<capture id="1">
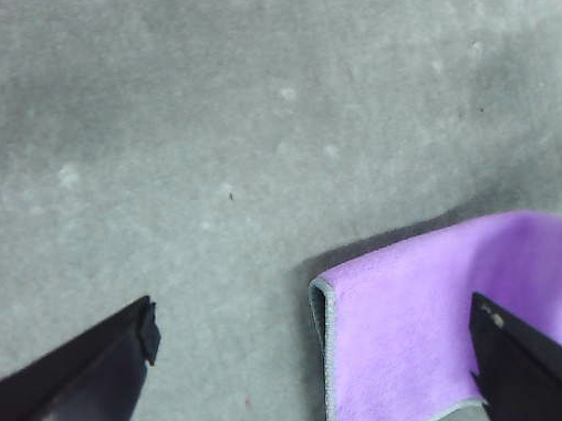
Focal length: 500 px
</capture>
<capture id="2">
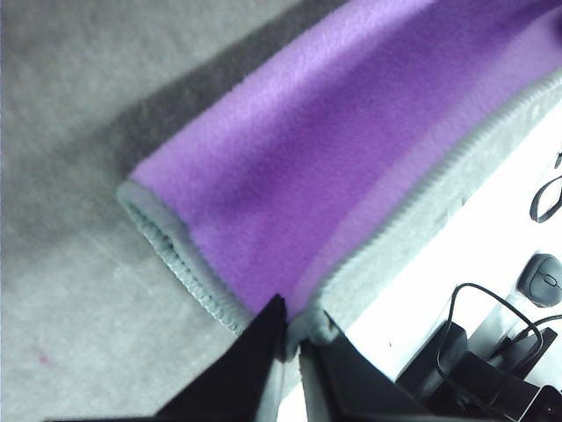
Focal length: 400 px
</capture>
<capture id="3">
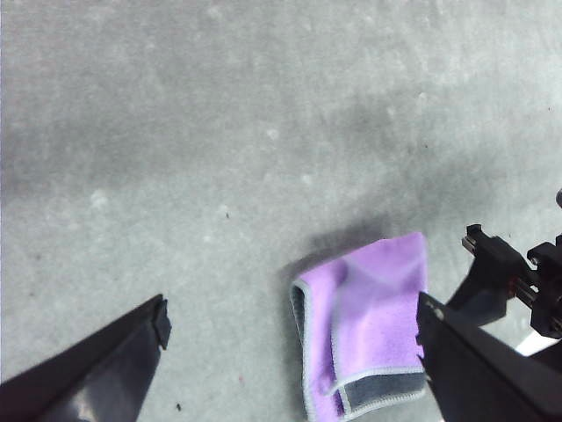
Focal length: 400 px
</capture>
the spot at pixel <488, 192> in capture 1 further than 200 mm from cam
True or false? True.
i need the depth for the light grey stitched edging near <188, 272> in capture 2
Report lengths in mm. 155
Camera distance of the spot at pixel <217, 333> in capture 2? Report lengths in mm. 189
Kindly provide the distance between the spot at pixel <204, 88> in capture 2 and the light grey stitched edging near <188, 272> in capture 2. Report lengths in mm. 69
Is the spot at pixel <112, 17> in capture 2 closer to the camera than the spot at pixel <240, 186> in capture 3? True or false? True.
